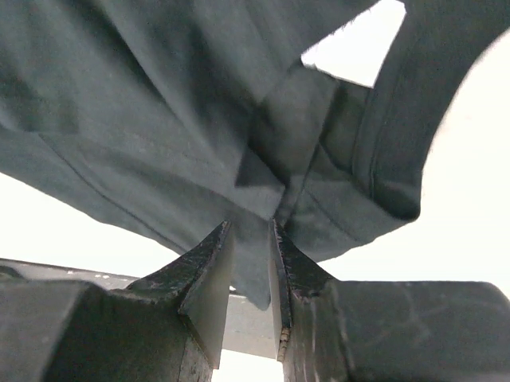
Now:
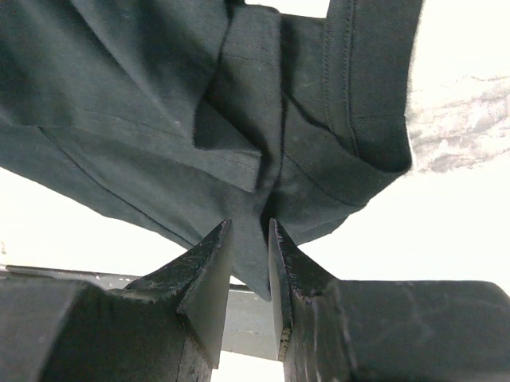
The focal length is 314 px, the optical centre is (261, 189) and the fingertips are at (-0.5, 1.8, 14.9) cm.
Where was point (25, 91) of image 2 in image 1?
[30, 96]
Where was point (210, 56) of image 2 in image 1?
[255, 101]
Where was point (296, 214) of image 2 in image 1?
[307, 242]
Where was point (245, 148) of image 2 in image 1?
[271, 181]
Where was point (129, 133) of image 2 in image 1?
[145, 150]
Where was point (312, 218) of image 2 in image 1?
[322, 247]
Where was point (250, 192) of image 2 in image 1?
[267, 221]
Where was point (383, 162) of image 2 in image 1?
[395, 209]
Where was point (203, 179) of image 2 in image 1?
[219, 202]
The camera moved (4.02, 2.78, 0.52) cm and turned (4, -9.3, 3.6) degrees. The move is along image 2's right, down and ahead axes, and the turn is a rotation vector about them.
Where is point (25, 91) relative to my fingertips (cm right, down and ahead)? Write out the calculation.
Same point in image 1: (30, 96)
Lens distortion: small
Without the rotation = (30, 96) rotated by (-4, 9.3, -3.6) degrees = (100, 139)
Parallax in x = 100 - 25 = 75 px
Pixels from centre = 100 - 261 = -161 px
Depth = (focal length × move right - pixels from centre × move ahead) / parallax = (314 × 4.02 - (-161) × 0.52) / 75 = (1262.28 - (-83.72)) / 75 = 1346 / 75 = 17.9 cm
Right of the camera ≈ -13.7 cm
Down from the camera ≈ -5.7 cm
Offset = (right, down, depth) - fingertips = (-13.7, -5.7, 17.9) - (-0.5, 1.8, 14.9) = (-13.2, -7.5, 3.0) cm
Would the fingertips close on that exact spot? no
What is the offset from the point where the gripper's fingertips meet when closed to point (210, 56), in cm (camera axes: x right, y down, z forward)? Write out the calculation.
Same point in image 1: (255, 101)
Lens distortion: small
Without the rotation = (255, 101) rotated by (-4, 9.3, -3.6) degrees = (301, 123)
Parallax in x = 301 - 210 = 91 px
Pixels from centre = 301 - 261 = 40 px
Depth = (focal length × move right - pixels from centre × move ahead) / parallax = (314 × 4.02 - 40 × 0.52) / 91 = (1262.28 - 20.8) / 91 = 1241.48 / 91 = 13.6 cm
Right of the camera = (x - centre x) × depth / focal length = (210 - 261) × 13.6 / 314 = -2.2 cm
Down from the camera = (y - centre y) × depth / focal length = (56 - 189) × 13.6 / 314 = -5.8 cm
Offset = (right, down, depth) - fingertips = (-2.2, -5.8, 13.6) - (-0.5, 1.8, 14.9) = (-1.7, -7.6, -1.3) cm
Would the fingertips close on that exact spot? no
